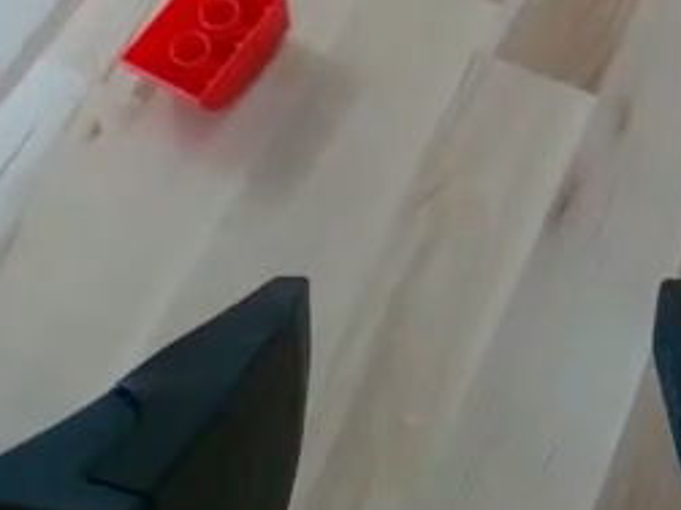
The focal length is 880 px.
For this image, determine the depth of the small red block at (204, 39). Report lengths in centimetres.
Estimated at 27.7 cm.
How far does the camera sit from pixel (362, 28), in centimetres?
30.2 cm.
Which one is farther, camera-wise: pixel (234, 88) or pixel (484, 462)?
Looks like pixel (234, 88).
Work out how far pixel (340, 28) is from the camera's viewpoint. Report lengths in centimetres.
Around 30.2 cm.
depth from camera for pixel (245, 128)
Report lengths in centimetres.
It's roughly 29.0 cm from the lens.
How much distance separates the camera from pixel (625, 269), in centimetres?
I'd estimate 26.4 cm.
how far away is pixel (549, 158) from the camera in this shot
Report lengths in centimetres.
I'd say 27.9 cm.
